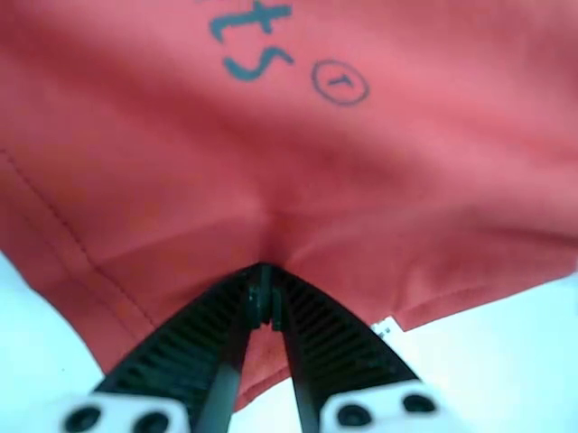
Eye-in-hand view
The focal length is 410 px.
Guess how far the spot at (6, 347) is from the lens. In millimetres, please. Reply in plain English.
The camera sees the spot at (6, 347) at a depth of 124 millimetres.

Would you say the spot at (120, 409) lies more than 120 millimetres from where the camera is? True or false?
False

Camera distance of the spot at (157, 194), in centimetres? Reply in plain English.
From the lens, the spot at (157, 194) is about 11.8 centimetres away.

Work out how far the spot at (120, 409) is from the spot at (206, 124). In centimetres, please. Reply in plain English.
Measured point to point, the spot at (120, 409) and the spot at (206, 124) are 7.4 centimetres apart.

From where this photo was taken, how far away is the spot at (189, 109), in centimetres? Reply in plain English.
The range from the camera to the spot at (189, 109) is 11.2 centimetres.

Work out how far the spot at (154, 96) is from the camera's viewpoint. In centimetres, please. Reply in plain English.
The z-distance from the camera to the spot at (154, 96) is 10.9 centimetres.

